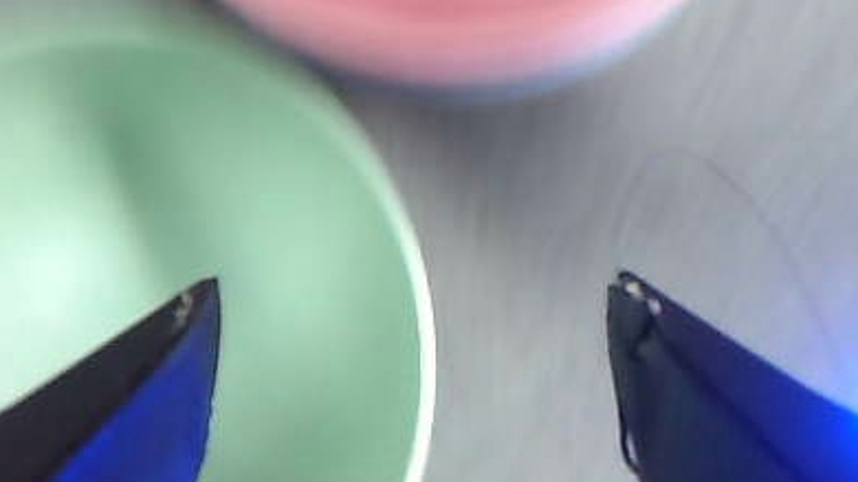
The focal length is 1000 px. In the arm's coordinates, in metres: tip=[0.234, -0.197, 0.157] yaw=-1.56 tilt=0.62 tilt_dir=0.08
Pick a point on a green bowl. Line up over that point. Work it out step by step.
Green bowl: pixel (40, 155)
Spot straight below the gripper: (437, 332)
Error right in the picture ~ -0.104 m
Error up in the picture ~ 0.046 m
Picture right, in the arm's axes = (cos(yaw), sin(yaw)) = (cos(-1.56), sin(-1.56)) = (0.011, -1.000)
Picture up, in the arm's axes = (-sin(yaw), cos(yaw)) = (1.000, 0.011)
Move = error right * picture right + error up * picture up = -0.104 * (0.011, -1.000) + 0.046 * (1.000, 0.011) = (0.045, 0.105) m
Goal = tip + move = (0.234, -0.197) + (0.045, 0.105) = (0.279, -0.092) m
Distance to move = sqrt(0.045**2 + 0.105**2) = 0.114 m
Lined up before the move (within 0.02 m)? 0.114 >= 0.02, so no
